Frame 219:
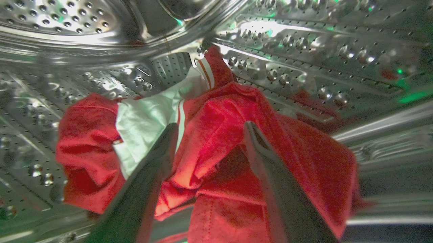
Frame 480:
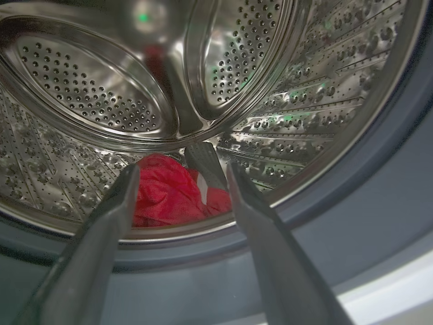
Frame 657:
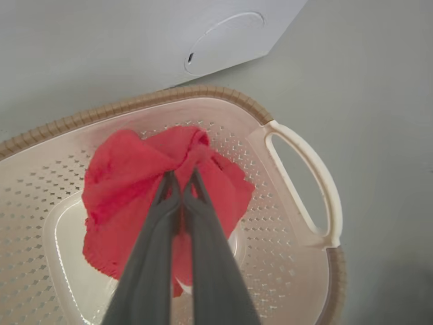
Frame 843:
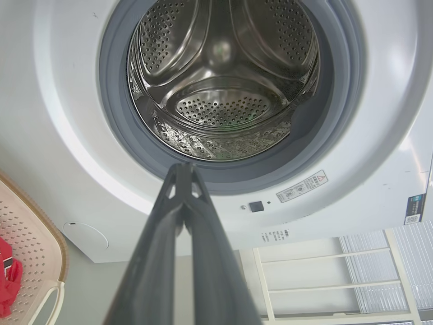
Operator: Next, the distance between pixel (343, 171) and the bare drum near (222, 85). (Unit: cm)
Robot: about 43.9 centimeters
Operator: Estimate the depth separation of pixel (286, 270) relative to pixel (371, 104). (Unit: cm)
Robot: about 164.4 centimeters
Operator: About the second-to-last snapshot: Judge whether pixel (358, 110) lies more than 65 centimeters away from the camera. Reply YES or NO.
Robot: NO
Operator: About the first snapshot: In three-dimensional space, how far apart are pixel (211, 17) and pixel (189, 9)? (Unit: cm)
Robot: about 3.8 centimeters
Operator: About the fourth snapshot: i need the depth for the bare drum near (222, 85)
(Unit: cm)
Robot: about 68.1 centimeters
